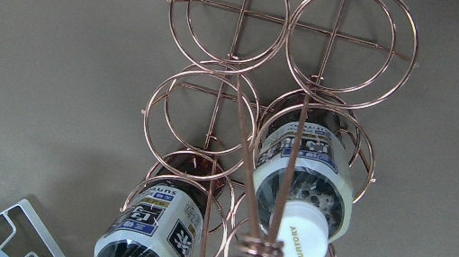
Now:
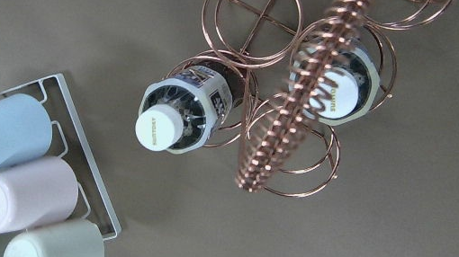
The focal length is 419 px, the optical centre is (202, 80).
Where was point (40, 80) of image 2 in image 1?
[4, 212]
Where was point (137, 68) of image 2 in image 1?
[103, 177]
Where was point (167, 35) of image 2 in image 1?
[126, 135]
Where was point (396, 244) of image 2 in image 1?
out of view
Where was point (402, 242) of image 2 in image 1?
out of view
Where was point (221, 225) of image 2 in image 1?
out of view
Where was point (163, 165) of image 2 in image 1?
out of view
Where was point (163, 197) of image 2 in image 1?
out of view
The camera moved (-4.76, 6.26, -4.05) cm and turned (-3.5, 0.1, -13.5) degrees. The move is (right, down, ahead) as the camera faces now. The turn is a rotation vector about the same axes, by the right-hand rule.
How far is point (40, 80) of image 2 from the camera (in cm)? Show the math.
In image 1: (4, 212)
Lens distortion: small
Without the rotation = (4, 212) rotated by (3.5, -0.1, 13.5) degrees = (-16, 136)
Disparity in x = -16 − 40 = -56 px
Pixels from centre = -16 − 202 = -218 px
Depth = (focal length × move right − pixels from centre × move ahead) ÷ disparity = (419 × (-4.76) − (-218) × (-4.05)) ÷ (-56) = (-1994.44 − 882.9) ÷ (-56) = -2877.34 ÷ (-56) = 51.4 cm
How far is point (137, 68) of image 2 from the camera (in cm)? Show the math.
In image 1: (103, 177)
Lens distortion: small
Without the rotation = (103, 177) rotated by (3.5, -0.1, 13.5) degrees = (87, 125)
Disparity in y = 125 − 68 = 57 px
Pixels from centre = 125 − 80 = 45 px
Depth = (focal length × move down − pixels from centre × move ahead) ÷ disparity = (419 × 6.26 − 45 × (-4.05)) ÷ 57 = (2622.94 − (-182.25)) ÷ 57 = 2805.19 ÷ 57 = 49.2 cm
